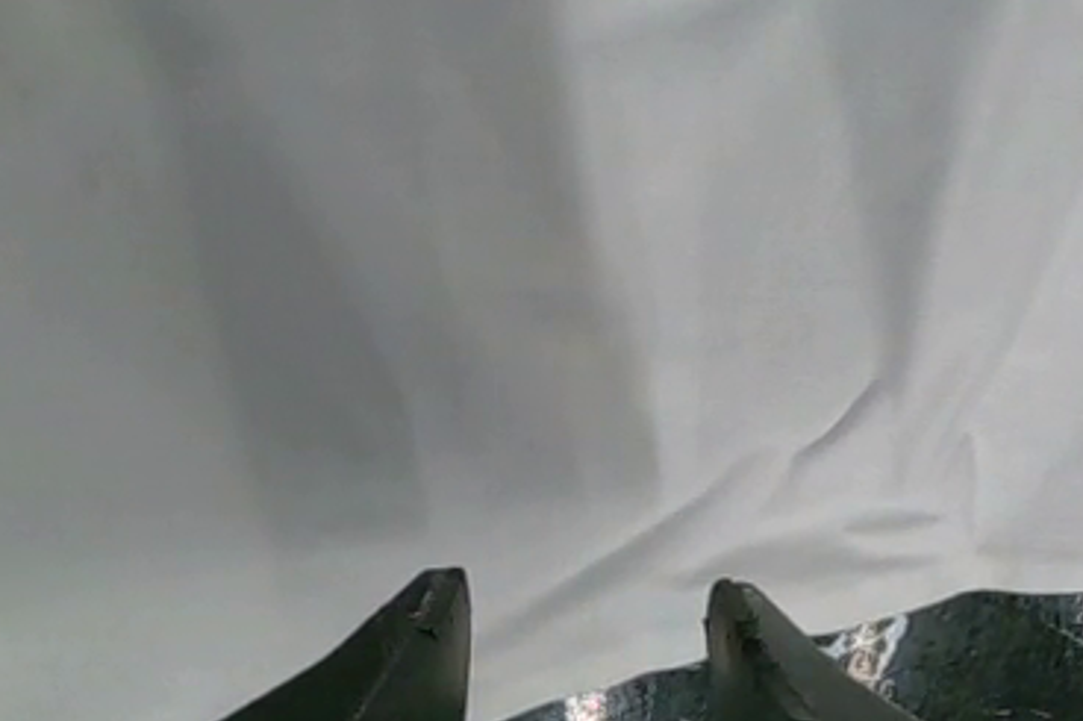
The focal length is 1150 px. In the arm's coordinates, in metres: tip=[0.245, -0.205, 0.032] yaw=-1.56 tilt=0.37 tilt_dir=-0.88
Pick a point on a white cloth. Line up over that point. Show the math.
White cloth: pixel (242, 183)
Where the gripper would land: (547, 504)
Gap right in the picture: about -0.034 m
Gap up in the picture: about 0.053 m
Picture right, in the arm's axes = (cos(yaw), sin(yaw)) = (cos(-1.56), sin(-1.56)) = (0.011, -1.000)
Picture up, in the arm's axes = (-sin(yaw), cos(yaw)) = (1.000, 0.011)
Move = gap right * picture right + gap up * picture up = -0.034 * (0.011, -1.000) + 0.053 * (1.000, 0.011) = (0.053, 0.035) m
New position = tip + move = (0.245, -0.205) + (0.053, 0.035) = (0.298, -0.170) m
Distance to move = sqrt(0.053^2 + 0.035^2) = 0.064 m
Lined up to begin with (within 0.02 m)? 0.064 >= 0.02, so no
